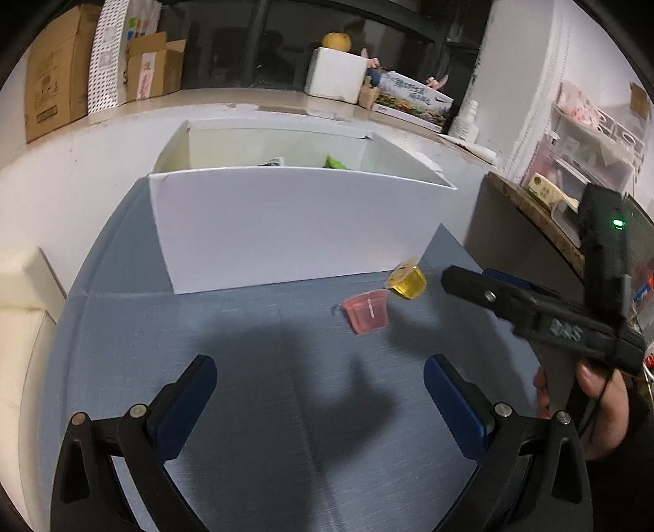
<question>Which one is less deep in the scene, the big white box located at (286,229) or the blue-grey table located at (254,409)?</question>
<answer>blue-grey table</answer>
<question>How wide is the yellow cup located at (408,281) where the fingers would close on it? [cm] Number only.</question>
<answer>4.0</answer>
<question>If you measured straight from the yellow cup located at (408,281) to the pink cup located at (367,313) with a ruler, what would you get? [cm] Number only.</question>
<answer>7.3</answer>
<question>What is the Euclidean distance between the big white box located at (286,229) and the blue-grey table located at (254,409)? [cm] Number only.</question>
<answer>14.1</answer>
